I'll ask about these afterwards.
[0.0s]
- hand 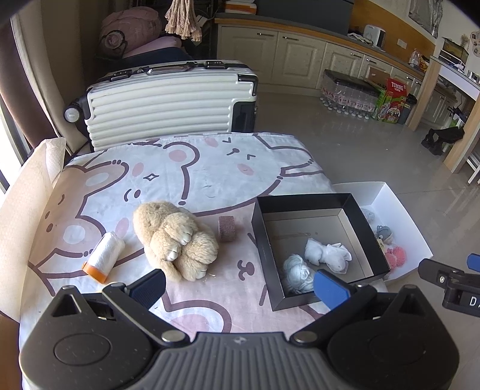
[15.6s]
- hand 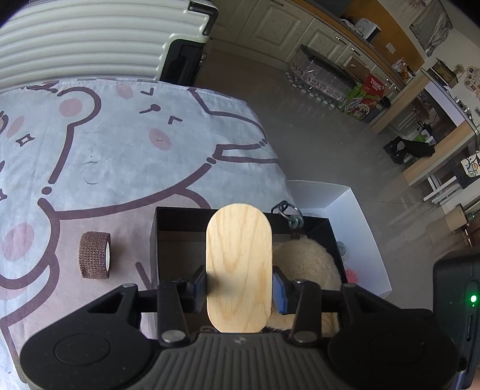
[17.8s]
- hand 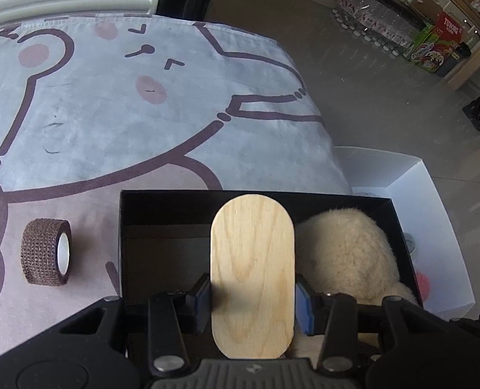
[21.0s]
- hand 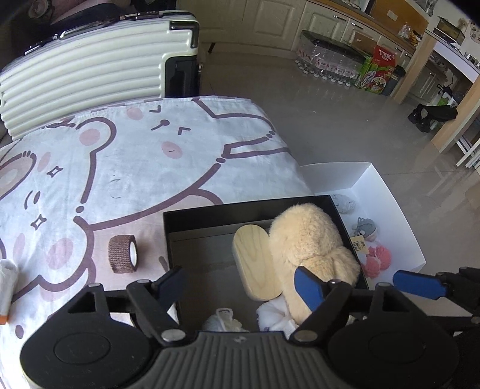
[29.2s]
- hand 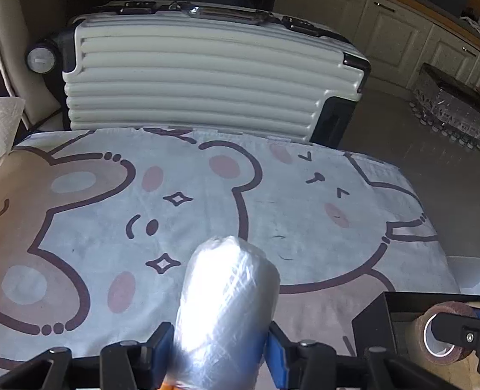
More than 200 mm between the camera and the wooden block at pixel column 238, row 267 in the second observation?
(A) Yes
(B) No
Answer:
B
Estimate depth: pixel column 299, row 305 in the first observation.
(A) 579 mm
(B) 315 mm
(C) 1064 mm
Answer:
B
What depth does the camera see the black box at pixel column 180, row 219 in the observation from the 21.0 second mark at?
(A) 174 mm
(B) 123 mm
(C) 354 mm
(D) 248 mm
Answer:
D
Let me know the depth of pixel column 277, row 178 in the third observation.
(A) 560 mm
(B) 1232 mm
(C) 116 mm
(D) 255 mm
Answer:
D
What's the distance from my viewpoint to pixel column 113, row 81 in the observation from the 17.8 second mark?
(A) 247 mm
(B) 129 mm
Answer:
A
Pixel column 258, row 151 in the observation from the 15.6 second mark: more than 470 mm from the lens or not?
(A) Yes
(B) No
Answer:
B
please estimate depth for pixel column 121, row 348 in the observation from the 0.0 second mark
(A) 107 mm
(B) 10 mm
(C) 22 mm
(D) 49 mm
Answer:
D
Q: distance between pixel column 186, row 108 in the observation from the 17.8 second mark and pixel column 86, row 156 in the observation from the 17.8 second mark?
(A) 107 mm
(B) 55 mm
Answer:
A
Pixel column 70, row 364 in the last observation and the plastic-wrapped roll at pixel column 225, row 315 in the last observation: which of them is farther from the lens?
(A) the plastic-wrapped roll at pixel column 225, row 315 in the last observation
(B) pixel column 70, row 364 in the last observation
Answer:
A
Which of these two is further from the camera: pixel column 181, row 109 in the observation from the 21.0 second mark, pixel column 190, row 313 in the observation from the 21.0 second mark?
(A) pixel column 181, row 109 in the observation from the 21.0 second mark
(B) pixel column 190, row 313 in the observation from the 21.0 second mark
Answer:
A
